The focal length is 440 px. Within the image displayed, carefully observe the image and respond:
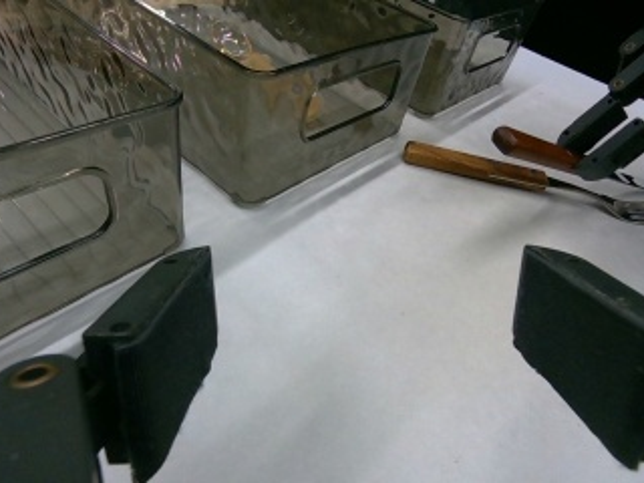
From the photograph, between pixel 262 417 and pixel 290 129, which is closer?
pixel 262 417

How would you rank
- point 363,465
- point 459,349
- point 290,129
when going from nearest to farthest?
point 363,465, point 459,349, point 290,129

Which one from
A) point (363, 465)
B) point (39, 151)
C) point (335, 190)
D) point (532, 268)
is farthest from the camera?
point (335, 190)

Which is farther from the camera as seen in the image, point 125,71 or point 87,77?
point 87,77

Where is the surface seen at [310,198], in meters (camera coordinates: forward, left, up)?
(0.253, 0.006, 0.025)

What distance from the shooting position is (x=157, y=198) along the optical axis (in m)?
0.178

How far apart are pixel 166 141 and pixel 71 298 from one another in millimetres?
74

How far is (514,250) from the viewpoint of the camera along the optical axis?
0.252 meters

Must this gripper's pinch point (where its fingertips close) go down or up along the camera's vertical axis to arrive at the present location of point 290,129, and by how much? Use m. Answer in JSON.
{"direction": "up", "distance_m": 0.063}

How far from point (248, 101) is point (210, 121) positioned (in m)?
0.035

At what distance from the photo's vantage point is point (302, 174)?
0.826 ft

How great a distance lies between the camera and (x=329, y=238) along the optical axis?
9.16 inches

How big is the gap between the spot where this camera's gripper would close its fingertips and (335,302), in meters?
0.093

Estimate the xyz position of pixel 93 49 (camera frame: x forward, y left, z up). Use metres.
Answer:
(0.191, 0.099, 0.084)

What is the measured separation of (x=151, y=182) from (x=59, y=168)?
0.121 feet

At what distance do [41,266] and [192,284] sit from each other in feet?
0.332

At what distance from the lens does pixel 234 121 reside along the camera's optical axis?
0.204 m

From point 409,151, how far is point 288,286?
0.139 meters

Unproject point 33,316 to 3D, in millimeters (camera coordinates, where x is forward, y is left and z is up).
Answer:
(166, 109, -28)

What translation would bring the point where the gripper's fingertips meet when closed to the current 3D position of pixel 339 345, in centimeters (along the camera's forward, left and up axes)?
(7.4, 0.5, -3.7)

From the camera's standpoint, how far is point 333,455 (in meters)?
0.155

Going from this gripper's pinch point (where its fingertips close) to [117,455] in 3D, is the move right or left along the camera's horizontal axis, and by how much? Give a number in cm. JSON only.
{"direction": "left", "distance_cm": 4.4}

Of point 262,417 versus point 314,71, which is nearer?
point 262,417

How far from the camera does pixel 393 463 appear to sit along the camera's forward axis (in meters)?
0.156

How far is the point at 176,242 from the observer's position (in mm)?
205

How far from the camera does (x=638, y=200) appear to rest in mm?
318

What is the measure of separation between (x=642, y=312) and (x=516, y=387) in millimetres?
133
